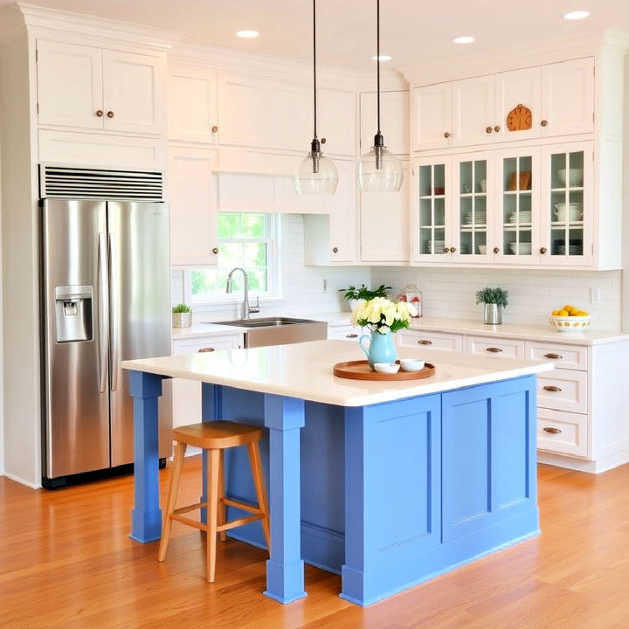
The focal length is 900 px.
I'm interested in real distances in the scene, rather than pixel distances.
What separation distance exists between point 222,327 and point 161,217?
0.97 metres

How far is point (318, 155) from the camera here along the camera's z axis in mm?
3746

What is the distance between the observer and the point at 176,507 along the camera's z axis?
15.6 feet

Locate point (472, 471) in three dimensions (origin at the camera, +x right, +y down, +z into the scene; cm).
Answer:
(69, 69, 393)

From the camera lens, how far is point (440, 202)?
21.1 feet

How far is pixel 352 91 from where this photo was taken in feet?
21.8

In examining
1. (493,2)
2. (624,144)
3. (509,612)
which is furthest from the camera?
(624,144)

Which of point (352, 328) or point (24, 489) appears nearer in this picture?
point (24, 489)

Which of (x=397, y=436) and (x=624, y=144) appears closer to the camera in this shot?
(x=397, y=436)

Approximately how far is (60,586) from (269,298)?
3.49 m

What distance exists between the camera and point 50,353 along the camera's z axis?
5000 mm

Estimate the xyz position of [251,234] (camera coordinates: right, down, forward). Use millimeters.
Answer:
(-478, -603, 6773)

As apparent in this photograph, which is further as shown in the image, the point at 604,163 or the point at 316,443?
the point at 604,163

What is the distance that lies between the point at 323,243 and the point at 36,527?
3.18m

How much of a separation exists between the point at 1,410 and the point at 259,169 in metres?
2.31

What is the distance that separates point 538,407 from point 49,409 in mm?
2973

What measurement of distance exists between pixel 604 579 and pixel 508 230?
113 inches

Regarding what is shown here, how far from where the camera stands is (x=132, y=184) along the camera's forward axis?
17.5 feet

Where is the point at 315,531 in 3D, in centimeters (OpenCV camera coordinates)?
(1, 94, 389)

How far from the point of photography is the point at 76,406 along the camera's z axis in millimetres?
5121

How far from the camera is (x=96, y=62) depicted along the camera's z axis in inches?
203

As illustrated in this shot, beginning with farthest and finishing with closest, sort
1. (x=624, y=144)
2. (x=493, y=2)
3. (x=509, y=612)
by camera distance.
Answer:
(x=624, y=144)
(x=493, y=2)
(x=509, y=612)

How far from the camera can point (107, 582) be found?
370cm
